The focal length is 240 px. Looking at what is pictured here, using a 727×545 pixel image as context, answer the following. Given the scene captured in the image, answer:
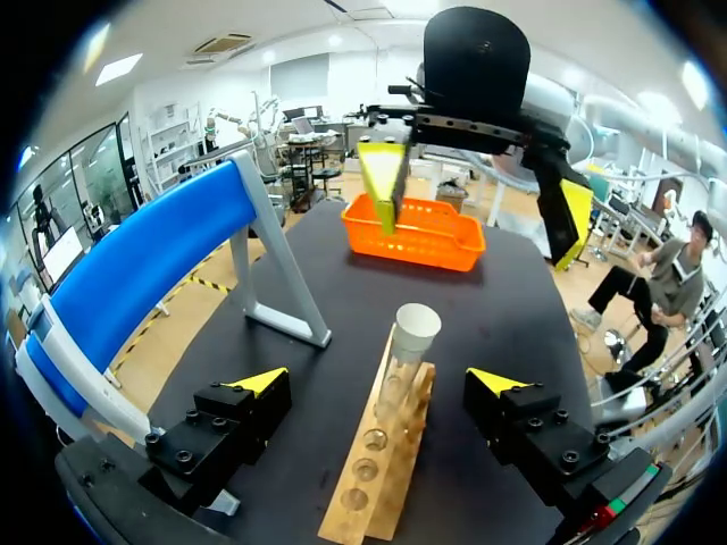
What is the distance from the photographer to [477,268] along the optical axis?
19.62 inches

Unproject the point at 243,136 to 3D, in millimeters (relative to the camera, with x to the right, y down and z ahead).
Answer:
(-2801, -3145, 3858)

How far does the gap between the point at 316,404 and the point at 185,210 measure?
0.870 ft

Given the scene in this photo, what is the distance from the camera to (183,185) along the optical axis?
14.1 cm

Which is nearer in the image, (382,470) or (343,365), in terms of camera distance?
(382,470)

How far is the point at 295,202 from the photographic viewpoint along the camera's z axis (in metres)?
2.39

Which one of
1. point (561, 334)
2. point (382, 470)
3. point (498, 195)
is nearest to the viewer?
point (382, 470)

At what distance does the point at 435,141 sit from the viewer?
0.14 meters

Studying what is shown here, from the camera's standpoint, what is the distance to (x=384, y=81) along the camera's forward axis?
3618mm

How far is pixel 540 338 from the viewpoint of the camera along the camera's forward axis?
1.166ft

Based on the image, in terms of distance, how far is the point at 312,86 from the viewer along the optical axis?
394.5 centimetres

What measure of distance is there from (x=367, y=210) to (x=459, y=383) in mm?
443

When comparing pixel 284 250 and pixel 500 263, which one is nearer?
pixel 284 250

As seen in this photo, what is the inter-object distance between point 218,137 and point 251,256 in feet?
12.84

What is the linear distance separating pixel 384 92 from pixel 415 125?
531.0 centimetres

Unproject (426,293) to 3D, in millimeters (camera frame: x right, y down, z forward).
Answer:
(94, 17, 437)

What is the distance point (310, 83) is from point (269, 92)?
3.900ft

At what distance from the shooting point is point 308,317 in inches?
12.25

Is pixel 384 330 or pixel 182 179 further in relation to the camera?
pixel 182 179

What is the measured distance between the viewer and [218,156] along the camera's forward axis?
7.034ft

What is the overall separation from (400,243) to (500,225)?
213.4cm

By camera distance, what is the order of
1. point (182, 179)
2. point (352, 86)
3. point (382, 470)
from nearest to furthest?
point (382, 470)
point (182, 179)
point (352, 86)

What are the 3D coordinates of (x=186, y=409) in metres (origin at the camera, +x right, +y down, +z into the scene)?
(-0.278, 0.184, 0.238)
